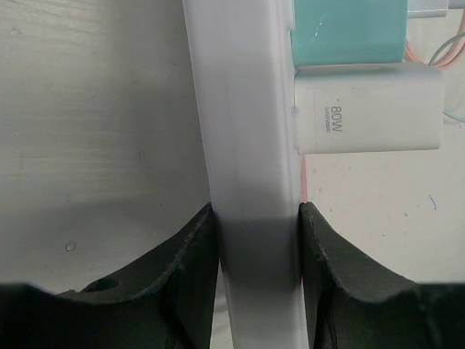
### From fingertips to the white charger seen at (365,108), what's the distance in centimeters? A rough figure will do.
6

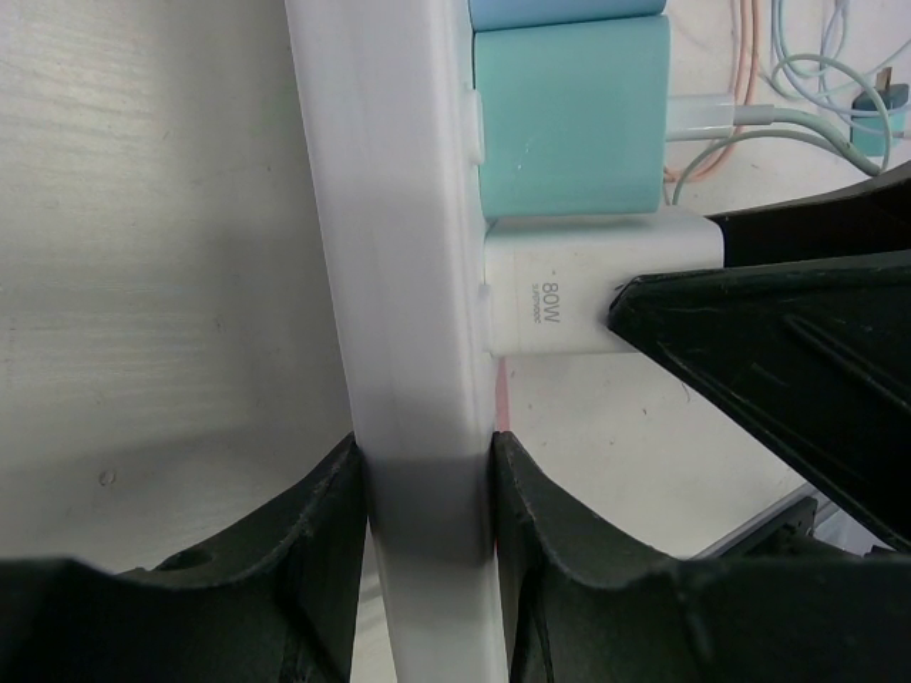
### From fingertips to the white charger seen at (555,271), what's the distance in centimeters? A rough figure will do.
5

